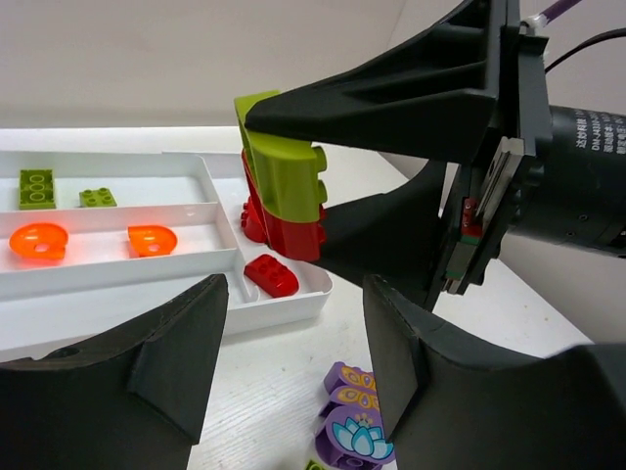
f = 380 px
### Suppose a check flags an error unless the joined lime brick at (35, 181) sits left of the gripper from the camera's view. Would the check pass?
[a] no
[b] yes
[b]

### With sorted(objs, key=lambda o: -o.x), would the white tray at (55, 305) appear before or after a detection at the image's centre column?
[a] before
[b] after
[b]

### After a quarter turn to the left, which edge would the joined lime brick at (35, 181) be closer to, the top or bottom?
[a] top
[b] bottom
[b]

